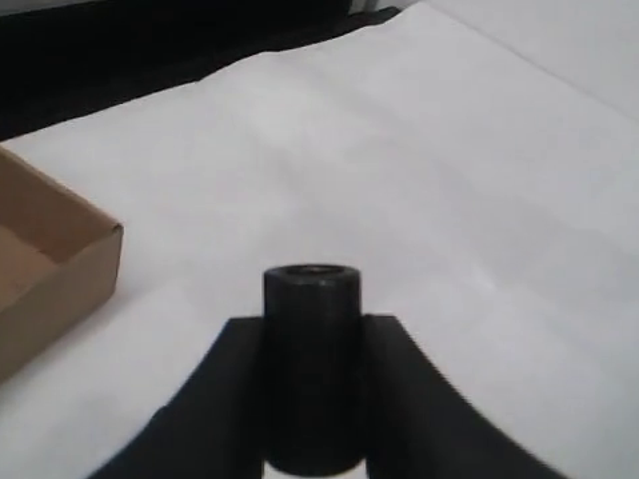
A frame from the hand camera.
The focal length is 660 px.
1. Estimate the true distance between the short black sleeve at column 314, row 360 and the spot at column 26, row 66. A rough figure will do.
0.45 meters
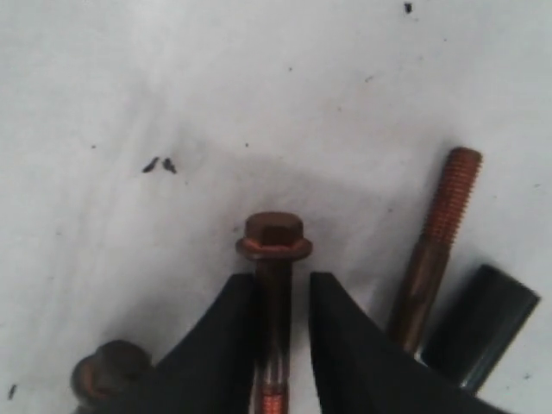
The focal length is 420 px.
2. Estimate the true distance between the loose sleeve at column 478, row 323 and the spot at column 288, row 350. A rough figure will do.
0.05 meters
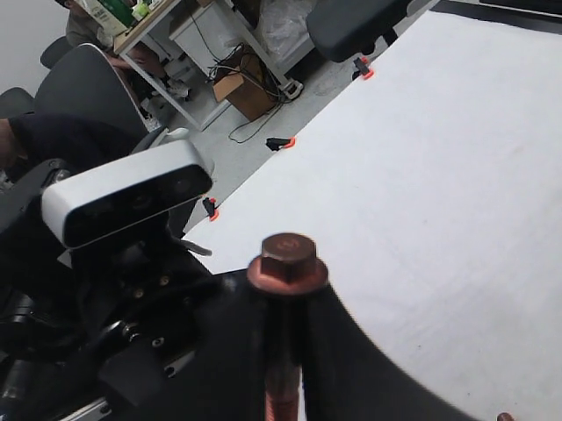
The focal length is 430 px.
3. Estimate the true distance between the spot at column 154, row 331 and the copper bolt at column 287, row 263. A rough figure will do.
0.13 meters
